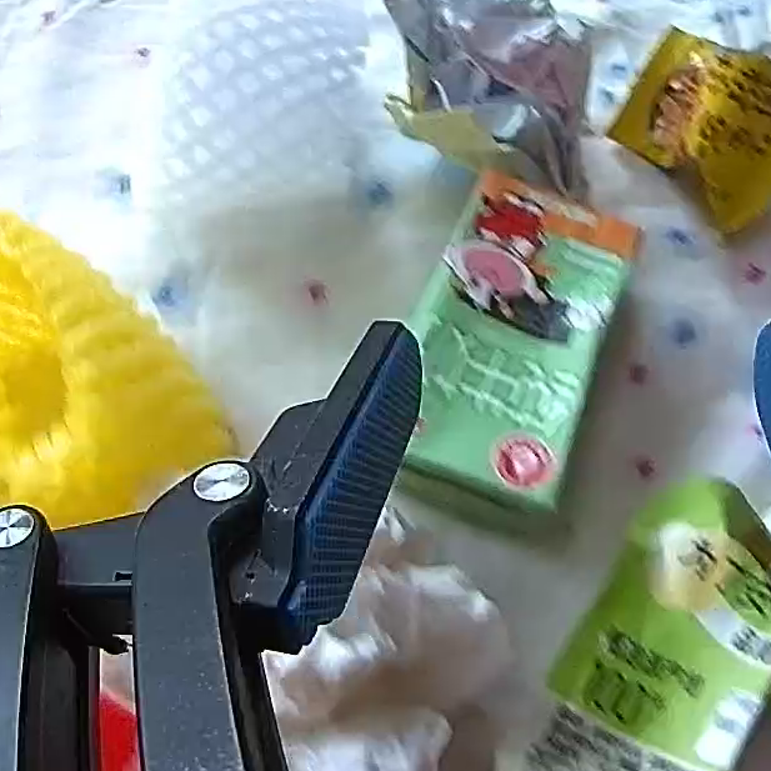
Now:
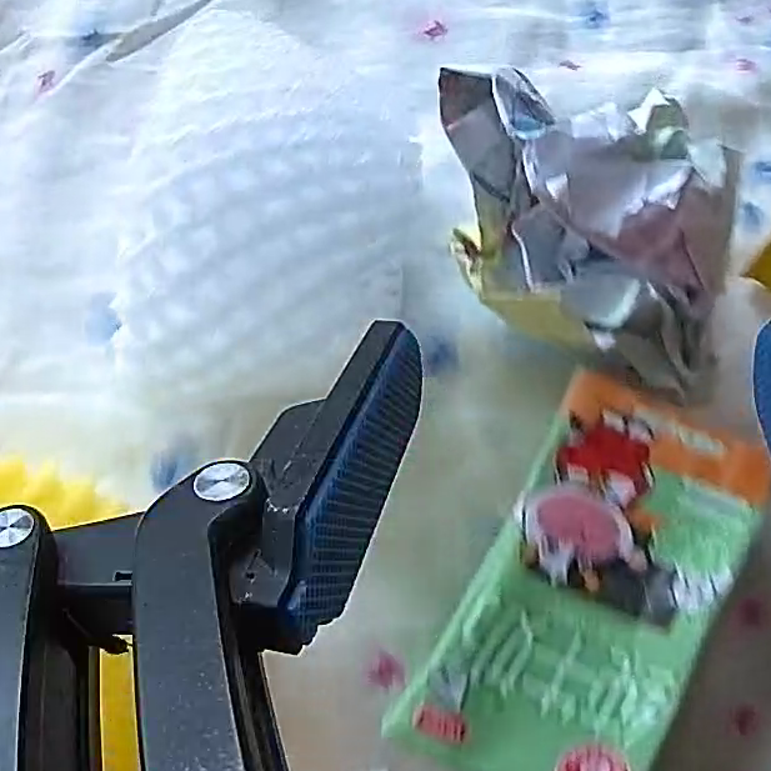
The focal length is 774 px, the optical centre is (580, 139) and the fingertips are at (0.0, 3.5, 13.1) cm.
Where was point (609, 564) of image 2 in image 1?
[518, 298]
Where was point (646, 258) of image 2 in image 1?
[528, 84]
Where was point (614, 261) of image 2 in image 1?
[507, 91]
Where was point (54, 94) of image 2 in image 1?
[56, 28]
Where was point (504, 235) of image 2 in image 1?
[427, 89]
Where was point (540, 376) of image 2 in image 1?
[455, 196]
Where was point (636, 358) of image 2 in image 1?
[527, 171]
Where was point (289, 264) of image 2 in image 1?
[277, 117]
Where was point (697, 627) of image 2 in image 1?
[590, 341]
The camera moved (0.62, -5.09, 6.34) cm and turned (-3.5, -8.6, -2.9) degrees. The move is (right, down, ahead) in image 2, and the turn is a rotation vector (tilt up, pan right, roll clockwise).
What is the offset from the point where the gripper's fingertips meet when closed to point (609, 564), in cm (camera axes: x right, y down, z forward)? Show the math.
Same point in image 1: (518, 298)
Lens distortion: too large to triangulate
Depth ≈ 12.7 cm
Right of the camera ≈ 0.5 cm
Down from the camera ≈ 7.8 cm
Offset = (right, down, depth) - fingertips = (0.5, 7.8, 12.7) - (0.0, 3.5, 13.1) = (0.5, 4.3, -0.4) cm
Between the fingers? no
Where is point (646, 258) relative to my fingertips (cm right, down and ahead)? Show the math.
Same point in image 1: (528, 84)
Lens distortion: small
With the camera's turn undone = (528, 84) rotated by (3.5, 8.6, 2.9) degrees = (649, 36)
Parallax in y = 36 - 258 = -222 px
Pixels from centre = 36 - 139 = -103 px
Depth = (focal length × move down - pixels from centre × move ahead) / parallax = (774 × (-5.09) - (-103) × 6.34) / (-222) = (-3939.66 - (-653.02)) / (-222) = -3286.64 / (-222) = 14.8 cm
Right of the camera = (x - centre x) × depth / focal length = (646 - 580) × 14.8 / 774 = 1.3 cm
Down from the camera = (y - centre y) × depth / focal length = (258 - 139) × 14.8 / 774 = 2.3 cm
Offset = (right, down, depth) - fingertips = (1.3, 2.3, 14.8) - (0.0, 3.5, 13.1) = (1.3, -1.2, 1.7) cm
Between the fingers? no
